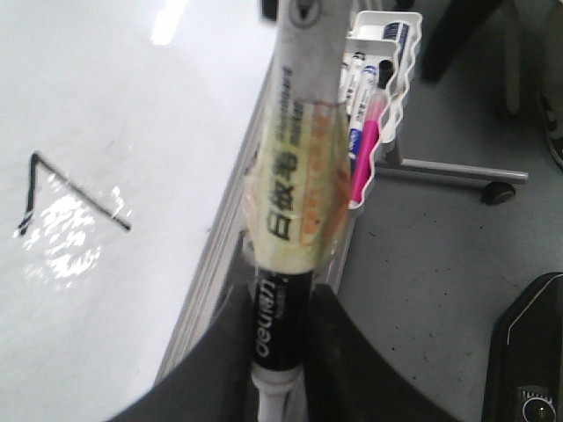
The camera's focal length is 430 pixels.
Operator: From the camera, how far is pixel 210,49 (centimetres)? Round it. Digits only.
Robot: 27
Operator: Can you tell how far pixel 436,104 is from the camera (centimetres)? Round it. Digits only.
Robot: 118
Operator: Pixel 524,102 is how far from pixel 123,327 (centimetres)? Round it. Digits only.
Robot: 116
Operator: Measure how far pixel 436,104 and pixel 32,132 are from each other. Use centimetres. Round it. Digits only.
Robot: 112
Operator: Work out whether pixel 538,232 or pixel 32,132 is the more distant one.
Robot: pixel 538,232
Operator: Which one is more distant from the lens: pixel 123,327 or pixel 524,102?
Robot: pixel 524,102
